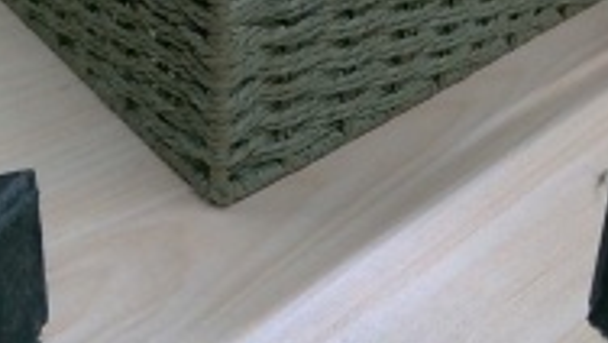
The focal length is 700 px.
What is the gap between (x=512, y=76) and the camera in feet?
1.04

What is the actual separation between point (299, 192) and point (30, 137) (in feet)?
0.34

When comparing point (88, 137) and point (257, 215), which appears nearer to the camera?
point (257, 215)

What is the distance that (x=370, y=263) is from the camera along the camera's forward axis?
0.759ft

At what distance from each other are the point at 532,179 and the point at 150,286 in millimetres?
146

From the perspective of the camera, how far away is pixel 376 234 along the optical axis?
0.24 meters

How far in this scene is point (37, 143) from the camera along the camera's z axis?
25.7 cm

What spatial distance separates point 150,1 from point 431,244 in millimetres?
122

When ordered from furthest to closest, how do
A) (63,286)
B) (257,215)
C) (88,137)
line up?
(88,137) → (257,215) → (63,286)

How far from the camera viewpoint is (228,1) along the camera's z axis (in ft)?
0.64

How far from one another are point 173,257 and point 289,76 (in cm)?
7.0

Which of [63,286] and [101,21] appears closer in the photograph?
[63,286]

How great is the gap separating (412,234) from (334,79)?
2.35 inches

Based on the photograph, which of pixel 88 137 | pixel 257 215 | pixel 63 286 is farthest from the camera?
pixel 88 137

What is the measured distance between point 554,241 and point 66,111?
187mm

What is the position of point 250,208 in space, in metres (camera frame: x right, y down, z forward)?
(-0.019, 0.013, 0.244)

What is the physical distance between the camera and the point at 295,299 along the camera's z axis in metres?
0.22

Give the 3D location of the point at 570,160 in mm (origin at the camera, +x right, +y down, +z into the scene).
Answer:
(103, -4, 278)

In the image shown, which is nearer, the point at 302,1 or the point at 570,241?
the point at 302,1

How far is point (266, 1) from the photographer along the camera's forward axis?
0.20 meters

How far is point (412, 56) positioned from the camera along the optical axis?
0.27 meters

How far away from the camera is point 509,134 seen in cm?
28.6

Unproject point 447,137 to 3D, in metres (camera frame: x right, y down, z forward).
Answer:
(0.056, -0.013, 0.281)
